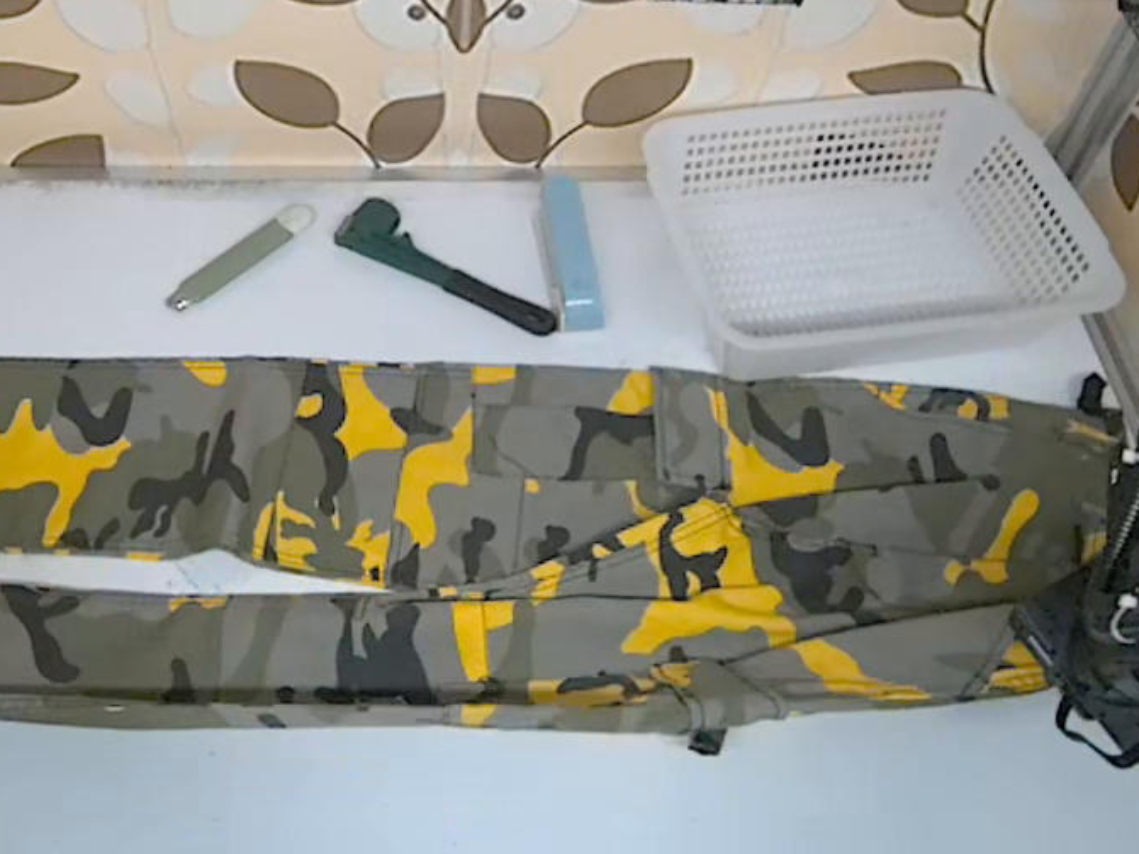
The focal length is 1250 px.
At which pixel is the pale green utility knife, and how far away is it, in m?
(236, 258), 1.164 m
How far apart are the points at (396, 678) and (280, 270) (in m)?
0.41
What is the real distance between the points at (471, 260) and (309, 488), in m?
0.28
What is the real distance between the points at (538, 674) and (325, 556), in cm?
18.8
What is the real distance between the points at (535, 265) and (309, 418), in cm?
26.3
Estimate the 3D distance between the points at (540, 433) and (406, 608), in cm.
20.2
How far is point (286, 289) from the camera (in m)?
1.15
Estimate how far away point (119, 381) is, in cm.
107.5
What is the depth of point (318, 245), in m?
1.18
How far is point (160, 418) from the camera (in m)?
1.06
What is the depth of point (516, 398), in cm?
106.7
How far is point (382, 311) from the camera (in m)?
1.12
